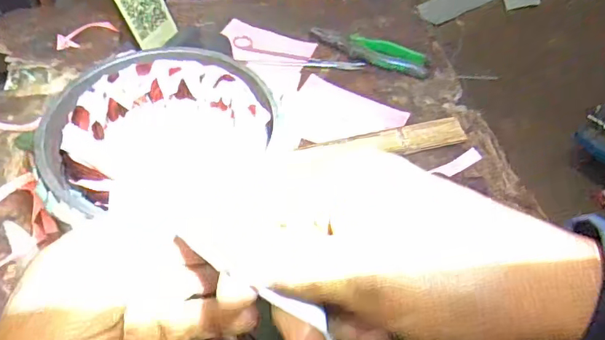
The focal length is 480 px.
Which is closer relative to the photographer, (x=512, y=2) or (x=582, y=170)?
(x=582, y=170)

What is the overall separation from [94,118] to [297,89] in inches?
15.60

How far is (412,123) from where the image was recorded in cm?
68.7

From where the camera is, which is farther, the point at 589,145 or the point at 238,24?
the point at 589,145

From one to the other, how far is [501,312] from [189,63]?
301mm

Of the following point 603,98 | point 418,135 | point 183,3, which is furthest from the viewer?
point 603,98

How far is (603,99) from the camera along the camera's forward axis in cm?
142.4

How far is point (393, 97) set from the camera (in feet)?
2.37

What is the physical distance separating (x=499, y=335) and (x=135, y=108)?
0.32 metres

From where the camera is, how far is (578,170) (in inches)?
59.77

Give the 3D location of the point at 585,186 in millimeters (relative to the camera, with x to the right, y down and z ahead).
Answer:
(879, 51, 1498)

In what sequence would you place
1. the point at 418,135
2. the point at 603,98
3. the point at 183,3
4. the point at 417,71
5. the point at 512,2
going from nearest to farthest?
the point at 418,135, the point at 417,71, the point at 183,3, the point at 603,98, the point at 512,2

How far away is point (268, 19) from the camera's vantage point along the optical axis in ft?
2.78

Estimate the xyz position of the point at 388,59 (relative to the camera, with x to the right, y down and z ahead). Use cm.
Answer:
(13.1, -16.9, 73.4)

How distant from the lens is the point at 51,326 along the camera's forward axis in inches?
7.37

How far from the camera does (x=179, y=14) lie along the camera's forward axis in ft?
2.65

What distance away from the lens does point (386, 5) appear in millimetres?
932

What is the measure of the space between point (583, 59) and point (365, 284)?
67.21 inches

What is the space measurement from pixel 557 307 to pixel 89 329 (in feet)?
0.57

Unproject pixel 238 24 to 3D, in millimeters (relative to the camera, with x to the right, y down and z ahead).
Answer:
(-105, -242, 797)

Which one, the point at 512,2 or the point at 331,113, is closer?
the point at 331,113

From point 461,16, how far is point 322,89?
1544mm

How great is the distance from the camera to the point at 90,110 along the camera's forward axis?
0.35 metres
